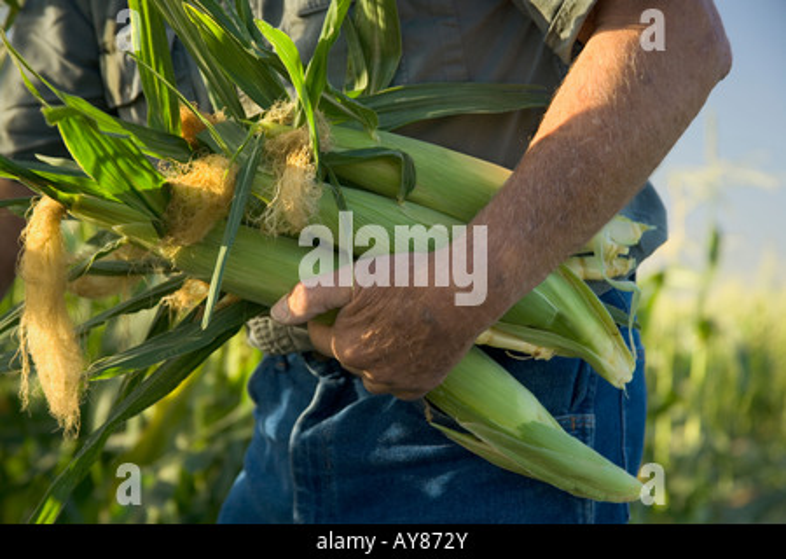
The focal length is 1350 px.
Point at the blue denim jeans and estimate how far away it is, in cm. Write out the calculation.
Position in the image: (411, 456)
Endpoints: (247, 460), (641, 435)
Size in pixels = sqrt((641 - 247)^2 + (460 - 435)^2) = 395 px
Real size ≈ 36.6 cm
Depth = focal length * real size / size in pixels = 1350 * 36.6 / 395 = 125.1 cm
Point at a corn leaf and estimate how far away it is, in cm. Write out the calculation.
Position in the image: (131, 409)
Endpoints: (30, 517), (248, 304)
Size in pixels = sqrt((248 - 30)^2 + (517 - 304)^2) = 305 px
Real size ≈ 26.2 cm
Depth = focal length * real size / size in pixels = 1350 * 26.2 / 305 = 116.0 cm
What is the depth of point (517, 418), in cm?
112.9
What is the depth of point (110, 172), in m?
1.041
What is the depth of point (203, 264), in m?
1.086
